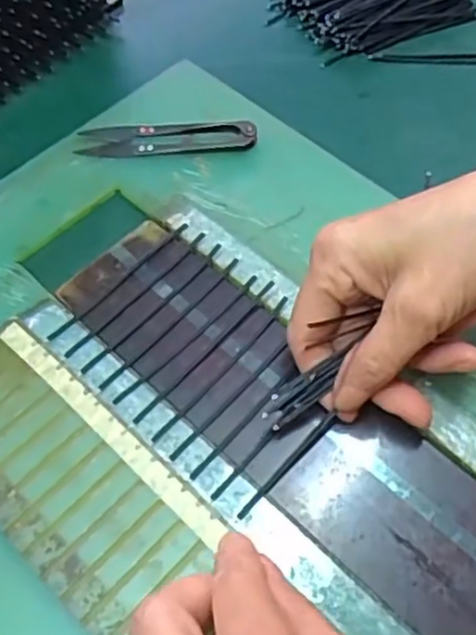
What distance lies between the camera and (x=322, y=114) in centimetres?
40.7

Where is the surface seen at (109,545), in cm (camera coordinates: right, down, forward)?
(-5.1, 9.0, 27.6)

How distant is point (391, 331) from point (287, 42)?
26.0cm

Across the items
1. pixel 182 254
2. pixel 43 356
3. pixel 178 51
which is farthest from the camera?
pixel 178 51

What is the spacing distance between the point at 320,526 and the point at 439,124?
10.01 inches

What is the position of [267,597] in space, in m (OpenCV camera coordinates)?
(0.009, 0.085, 0.211)

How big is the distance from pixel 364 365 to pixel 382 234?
5.3cm

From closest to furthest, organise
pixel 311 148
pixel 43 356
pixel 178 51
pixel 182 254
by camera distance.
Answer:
pixel 43 356
pixel 182 254
pixel 311 148
pixel 178 51

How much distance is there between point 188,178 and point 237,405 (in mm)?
138

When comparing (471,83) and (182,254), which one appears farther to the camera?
(471,83)

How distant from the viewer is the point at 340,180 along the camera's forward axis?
0.380 m

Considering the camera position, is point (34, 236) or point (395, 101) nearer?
point (34, 236)

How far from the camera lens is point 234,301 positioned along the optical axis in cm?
34.0

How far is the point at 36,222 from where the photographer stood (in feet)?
1.190

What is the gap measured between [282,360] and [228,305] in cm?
4.1

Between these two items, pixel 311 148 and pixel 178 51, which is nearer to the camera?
pixel 311 148

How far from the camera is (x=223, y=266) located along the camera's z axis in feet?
1.145

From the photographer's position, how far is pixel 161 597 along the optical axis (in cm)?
22.4

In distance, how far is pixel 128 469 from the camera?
29.1 centimetres

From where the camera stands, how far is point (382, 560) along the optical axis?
27.7 centimetres

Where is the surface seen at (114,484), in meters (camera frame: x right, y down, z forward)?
(-0.051, 0.069, 0.288)

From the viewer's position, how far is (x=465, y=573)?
0.895 ft

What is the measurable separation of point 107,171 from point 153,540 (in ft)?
0.666
